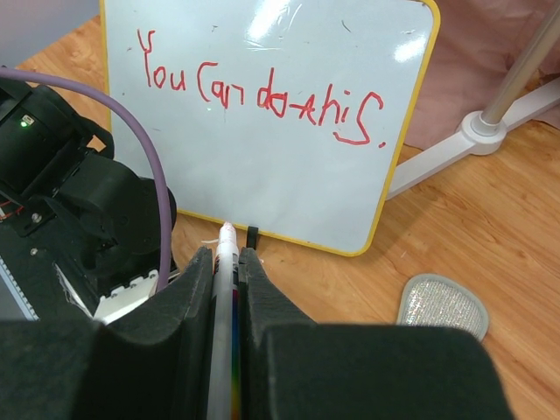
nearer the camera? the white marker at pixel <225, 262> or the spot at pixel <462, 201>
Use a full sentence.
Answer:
Depth-wise, of the white marker at pixel <225, 262> and the spot at pixel <462, 201>, the nearer is the white marker at pixel <225, 262>.
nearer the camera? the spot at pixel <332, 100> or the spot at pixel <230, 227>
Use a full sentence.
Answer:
Depth-wise, of the spot at pixel <332, 100> and the spot at pixel <230, 227>, the nearer is the spot at pixel <230, 227>.
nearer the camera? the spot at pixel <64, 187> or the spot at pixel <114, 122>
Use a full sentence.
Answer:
Depth-wise, of the spot at pixel <64, 187> and the spot at pixel <114, 122>, the nearer is the spot at pixel <64, 187>.
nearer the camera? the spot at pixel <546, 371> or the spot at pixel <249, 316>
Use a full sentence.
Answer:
Depth-wise, of the spot at pixel <546, 371> and the spot at pixel <249, 316>, the nearer is the spot at pixel <249, 316>.
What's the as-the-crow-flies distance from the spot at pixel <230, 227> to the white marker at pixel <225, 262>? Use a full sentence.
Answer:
The distance of the spot at pixel <230, 227> from the white marker at pixel <225, 262> is about 46 millimetres.
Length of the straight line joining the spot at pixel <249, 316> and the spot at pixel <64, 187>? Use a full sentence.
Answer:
A straight line from the spot at pixel <249, 316> to the spot at pixel <64, 187> would be 240 millimetres long.
